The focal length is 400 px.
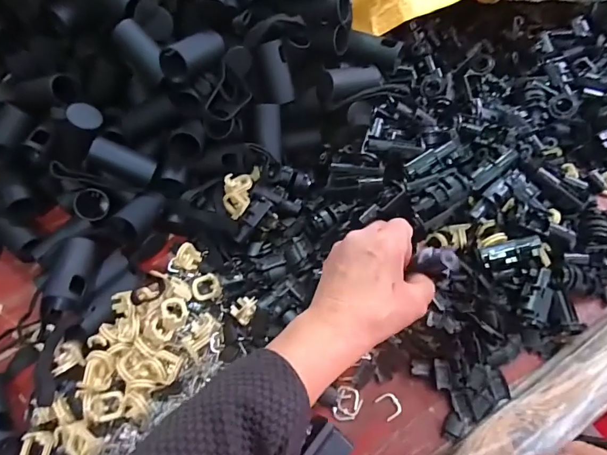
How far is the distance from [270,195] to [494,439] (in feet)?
0.912

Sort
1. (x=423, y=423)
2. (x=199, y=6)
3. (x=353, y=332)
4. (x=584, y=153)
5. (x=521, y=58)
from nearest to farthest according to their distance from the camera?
(x=353, y=332) → (x=423, y=423) → (x=199, y=6) → (x=584, y=153) → (x=521, y=58)

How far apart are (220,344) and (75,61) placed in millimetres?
324

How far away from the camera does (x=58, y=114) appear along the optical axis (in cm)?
35.2

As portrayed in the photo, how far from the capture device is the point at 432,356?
345 millimetres

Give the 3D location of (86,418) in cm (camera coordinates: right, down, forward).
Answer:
(-17.3, 15.2, 31.4)

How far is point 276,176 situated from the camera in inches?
16.17

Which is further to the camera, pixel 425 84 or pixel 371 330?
pixel 425 84

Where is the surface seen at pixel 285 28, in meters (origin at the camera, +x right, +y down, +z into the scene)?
(-0.019, -0.196, 0.397)

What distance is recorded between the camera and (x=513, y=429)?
31.6 cm

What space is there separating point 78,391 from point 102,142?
219mm

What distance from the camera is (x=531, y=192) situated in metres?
0.390

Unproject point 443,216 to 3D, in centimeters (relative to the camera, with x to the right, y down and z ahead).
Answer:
(12.8, -1.0, 37.5)

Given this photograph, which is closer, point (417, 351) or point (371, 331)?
point (371, 331)

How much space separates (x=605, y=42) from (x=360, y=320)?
491mm

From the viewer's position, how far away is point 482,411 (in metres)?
0.331

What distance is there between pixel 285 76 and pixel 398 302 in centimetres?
26.2

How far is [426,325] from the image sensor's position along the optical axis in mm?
347

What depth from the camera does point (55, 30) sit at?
1.261ft

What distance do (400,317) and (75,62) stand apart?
1.319ft

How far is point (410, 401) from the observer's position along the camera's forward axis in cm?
33.9

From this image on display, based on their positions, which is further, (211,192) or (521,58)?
(521,58)

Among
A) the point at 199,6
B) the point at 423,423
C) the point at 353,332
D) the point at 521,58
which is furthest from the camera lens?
the point at 521,58
